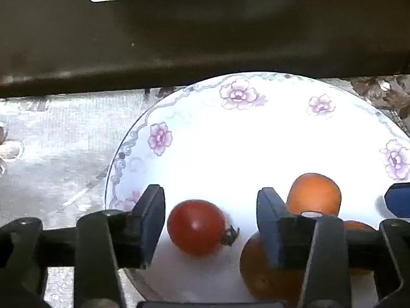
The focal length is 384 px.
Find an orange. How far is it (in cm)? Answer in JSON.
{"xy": [313, 192], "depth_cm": 18.2}
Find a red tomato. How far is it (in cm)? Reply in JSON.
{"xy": [196, 226], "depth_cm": 17.5}
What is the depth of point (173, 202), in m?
0.211
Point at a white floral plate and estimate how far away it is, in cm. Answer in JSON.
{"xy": [259, 124], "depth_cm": 25.4}
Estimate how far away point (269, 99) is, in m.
0.258
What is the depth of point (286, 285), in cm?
14.2
